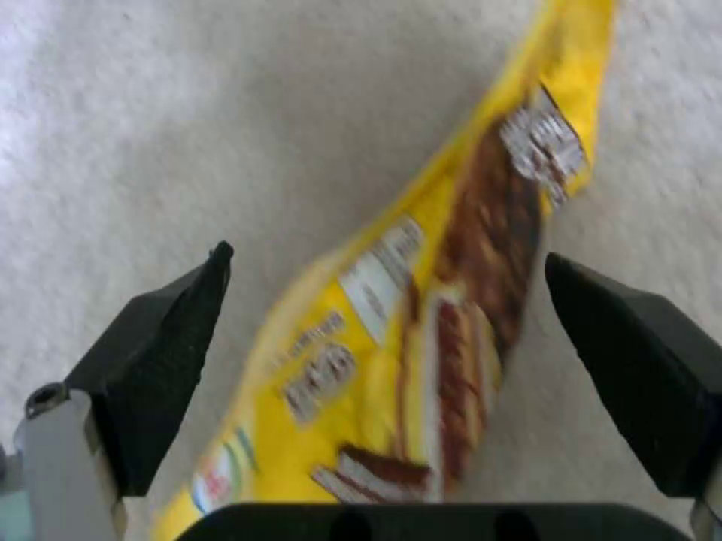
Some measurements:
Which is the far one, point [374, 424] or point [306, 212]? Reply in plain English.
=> Point [306, 212] lies farther out.
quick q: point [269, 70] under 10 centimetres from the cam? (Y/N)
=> N.
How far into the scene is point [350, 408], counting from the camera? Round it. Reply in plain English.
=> Roughly 12 centimetres from the viewpoint.
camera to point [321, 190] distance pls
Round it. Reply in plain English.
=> Roughly 16 centimetres.
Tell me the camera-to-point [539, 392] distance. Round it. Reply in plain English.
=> Point [539, 392] sits about 14 centimetres away.
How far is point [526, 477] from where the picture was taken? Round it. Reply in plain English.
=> Approximately 14 centimetres.
